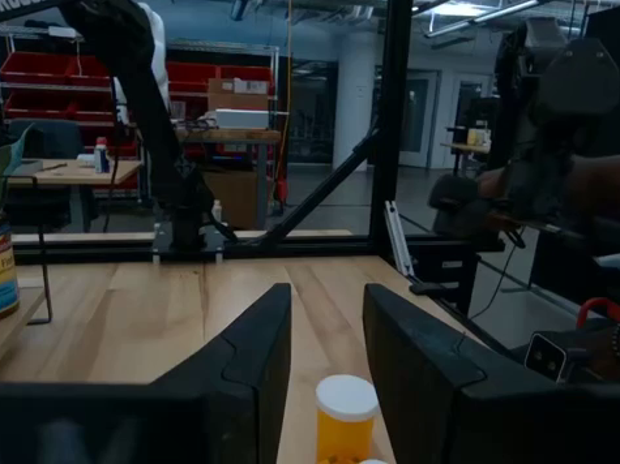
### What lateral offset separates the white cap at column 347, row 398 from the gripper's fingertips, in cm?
It's 2.4 centimeters to the right.

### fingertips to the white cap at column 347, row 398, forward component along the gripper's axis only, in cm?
13.7 centimeters ahead.

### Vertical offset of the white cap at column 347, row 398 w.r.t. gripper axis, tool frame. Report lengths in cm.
Go 15.0 centimeters down.

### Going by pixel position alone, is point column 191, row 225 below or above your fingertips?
Point column 191, row 225 appears above the fingertips in the 2D image.

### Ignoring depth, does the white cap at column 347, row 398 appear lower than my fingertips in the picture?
Yes.

